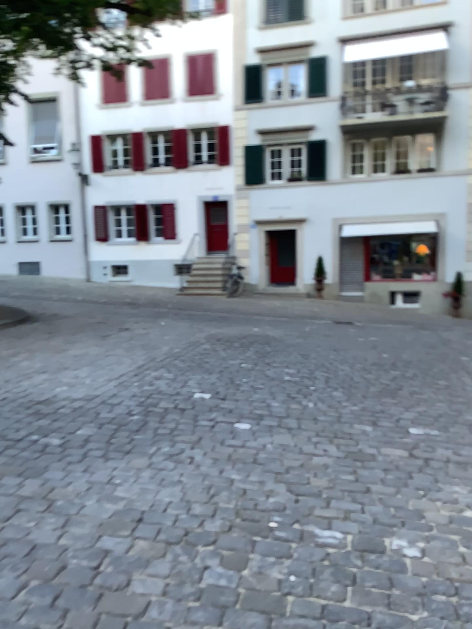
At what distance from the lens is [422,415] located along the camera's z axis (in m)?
4.40

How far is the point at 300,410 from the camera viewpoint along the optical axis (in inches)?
177

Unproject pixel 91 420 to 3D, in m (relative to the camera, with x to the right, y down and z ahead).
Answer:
(-1.12, 0.88, 4.06)

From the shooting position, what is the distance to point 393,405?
4676 mm

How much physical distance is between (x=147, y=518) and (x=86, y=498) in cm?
40

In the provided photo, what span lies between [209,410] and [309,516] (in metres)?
1.90

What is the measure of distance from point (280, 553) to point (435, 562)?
669mm

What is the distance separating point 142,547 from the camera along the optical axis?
232cm

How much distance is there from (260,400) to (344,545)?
2.42m

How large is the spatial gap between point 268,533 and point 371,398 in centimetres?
268

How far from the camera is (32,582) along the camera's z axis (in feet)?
6.77

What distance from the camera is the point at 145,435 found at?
149 inches

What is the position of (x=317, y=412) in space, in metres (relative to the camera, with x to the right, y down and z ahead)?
(0.70, 0.90, 4.45)

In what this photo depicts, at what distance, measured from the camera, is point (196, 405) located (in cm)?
457

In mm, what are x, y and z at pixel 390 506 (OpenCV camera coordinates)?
(827, 1054, 2764)

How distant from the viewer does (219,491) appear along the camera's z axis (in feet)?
9.52

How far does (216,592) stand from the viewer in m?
2.04
